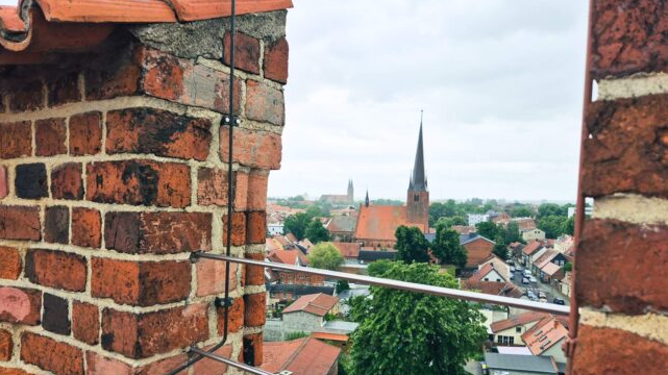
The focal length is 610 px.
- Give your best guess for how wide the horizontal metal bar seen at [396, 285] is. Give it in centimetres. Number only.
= 1.6
